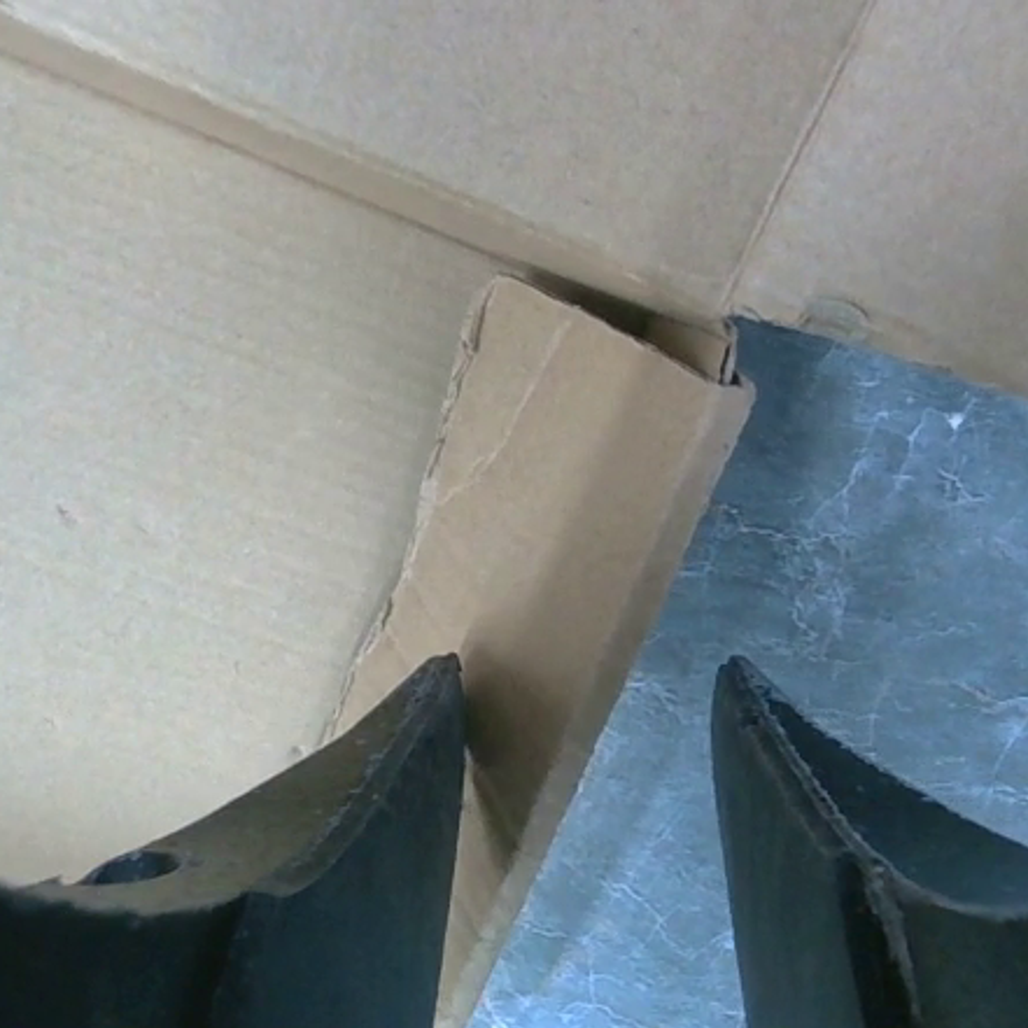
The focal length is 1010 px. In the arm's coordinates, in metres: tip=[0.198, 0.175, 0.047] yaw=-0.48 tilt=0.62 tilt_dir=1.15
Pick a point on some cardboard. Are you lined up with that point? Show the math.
Cardboard: at (903, 220)
Where the gripper would land if it went straight down: (587, 676)
Offset right in the picture ≈ 0.036 m
Offset up in the picture ≈ 0.063 m
Picture right, in the arm's axes = (cos(yaw), sin(yaw)) = (cos(-0.48), sin(-0.48)) = (0.887, -0.462)
Picture up, in the arm's axes = (-sin(yaw), cos(yaw)) = (0.462, 0.887)
Move = offset right × picture right + offset up × picture up = 0.036 × (0.887, -0.462) + 0.063 × (0.462, 0.887) = (0.061, 0.039) m
New position = tip + move = (0.198, 0.175) + (0.061, 0.039) = (0.259, 0.214) m
Length of the move = √(0.061² + 0.039²) = 0.072 m
Lined up (within 0.02 m)? 0.072 ≥ 0.02, so no
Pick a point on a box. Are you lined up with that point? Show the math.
Box: at (92, 467)
Where the gripper would land if it went straight down: (587, 676)
Offset right in the picture ≈ -0.088 m
Offset up in the picture ≈ 0.025 m
Picture right, in the arm's axes = (cos(yaw), sin(yaw)) = (cos(-0.48), sin(-0.48)) = (0.887, -0.462)
Picture up, in the arm's axes = (-sin(yaw), cos(yaw)) = (0.462, 0.887)
Move = offset right × picture right + offset up × picture up = -0.088 × (0.887, -0.462) + 0.025 × (0.462, 0.887) = (-0.067, 0.063) m
New position = tip + move = (0.198, 0.175) + (-0.067, 0.063) = (0.131, 0.238) m
Length of the move = √((-0.067)² + 0.063²) = 0.092 m
Lined up (within 0.02 m)? 0.092 ≥ 0.02, so no
